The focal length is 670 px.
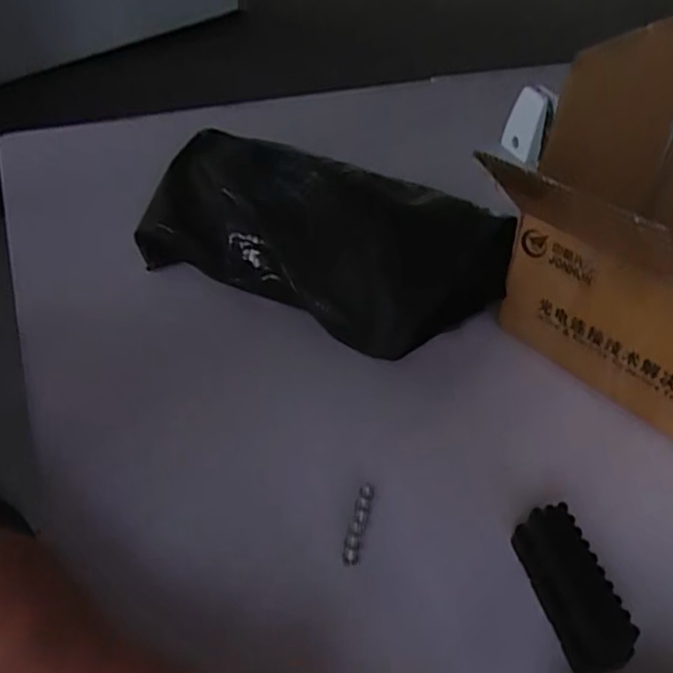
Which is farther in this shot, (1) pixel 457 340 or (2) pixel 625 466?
(1) pixel 457 340

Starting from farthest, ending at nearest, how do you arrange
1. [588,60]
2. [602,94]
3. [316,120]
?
[316,120], [602,94], [588,60]

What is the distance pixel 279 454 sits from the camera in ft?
1.286

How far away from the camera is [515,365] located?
0.422m

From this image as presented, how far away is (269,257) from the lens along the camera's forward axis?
0.447 m

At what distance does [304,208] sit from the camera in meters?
0.459

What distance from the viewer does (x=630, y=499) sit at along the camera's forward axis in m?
0.373

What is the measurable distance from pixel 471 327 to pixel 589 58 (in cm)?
17.0

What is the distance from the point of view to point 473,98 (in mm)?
841

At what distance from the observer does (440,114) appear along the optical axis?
0.840 meters

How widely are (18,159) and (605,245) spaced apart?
0.553 m

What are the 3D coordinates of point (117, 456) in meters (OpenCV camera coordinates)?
(-0.127, 0.070, 0.388)

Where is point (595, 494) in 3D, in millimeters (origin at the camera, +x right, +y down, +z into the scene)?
(147, 90, 378)

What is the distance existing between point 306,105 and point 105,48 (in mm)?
1008

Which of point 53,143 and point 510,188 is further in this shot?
point 53,143

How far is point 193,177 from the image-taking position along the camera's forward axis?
1.554ft

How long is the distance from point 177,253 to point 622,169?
12.40 inches

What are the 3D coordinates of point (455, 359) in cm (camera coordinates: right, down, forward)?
(7.5, 1.4, 42.1)

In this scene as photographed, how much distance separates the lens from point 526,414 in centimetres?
40.4

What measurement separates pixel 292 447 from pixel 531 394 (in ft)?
0.491

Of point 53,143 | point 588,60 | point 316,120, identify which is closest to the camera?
point 588,60

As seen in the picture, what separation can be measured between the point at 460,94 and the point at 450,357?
519 mm

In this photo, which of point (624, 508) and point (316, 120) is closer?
point (624, 508)
